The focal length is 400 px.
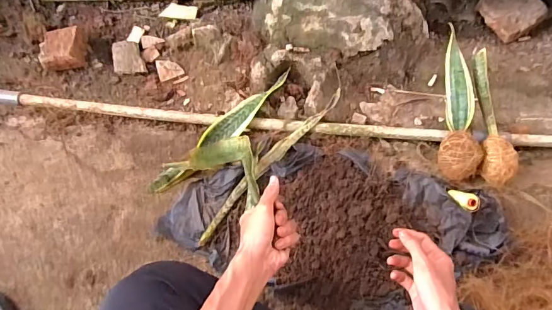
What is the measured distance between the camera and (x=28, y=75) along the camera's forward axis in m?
0.855

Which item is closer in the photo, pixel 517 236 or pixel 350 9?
pixel 517 236

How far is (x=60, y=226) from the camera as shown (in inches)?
28.29

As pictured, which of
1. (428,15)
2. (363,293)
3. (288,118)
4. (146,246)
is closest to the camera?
(363,293)

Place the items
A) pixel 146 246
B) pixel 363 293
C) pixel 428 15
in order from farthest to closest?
pixel 428 15 > pixel 146 246 > pixel 363 293

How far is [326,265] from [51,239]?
483mm

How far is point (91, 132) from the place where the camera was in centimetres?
80.2

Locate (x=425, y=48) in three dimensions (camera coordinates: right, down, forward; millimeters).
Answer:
(326, -232, 872)

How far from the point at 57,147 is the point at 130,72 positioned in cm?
21.0

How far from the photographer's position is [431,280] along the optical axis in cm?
48.0

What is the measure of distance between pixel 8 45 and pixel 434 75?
938 millimetres

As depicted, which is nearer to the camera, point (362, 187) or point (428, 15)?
point (362, 187)

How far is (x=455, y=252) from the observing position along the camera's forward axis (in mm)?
658

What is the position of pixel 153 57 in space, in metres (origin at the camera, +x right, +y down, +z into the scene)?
(-0.261, -0.207, 0.849)

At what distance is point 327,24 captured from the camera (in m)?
0.780

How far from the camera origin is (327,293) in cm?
64.0

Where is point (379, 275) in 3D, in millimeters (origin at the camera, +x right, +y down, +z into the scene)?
(166, 192, 639)

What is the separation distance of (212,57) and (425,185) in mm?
485

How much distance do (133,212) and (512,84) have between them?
79.6 centimetres

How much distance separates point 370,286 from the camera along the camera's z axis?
0.637 metres

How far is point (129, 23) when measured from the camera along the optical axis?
0.890 metres

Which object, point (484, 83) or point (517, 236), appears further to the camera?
point (484, 83)

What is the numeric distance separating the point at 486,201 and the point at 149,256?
0.594 meters
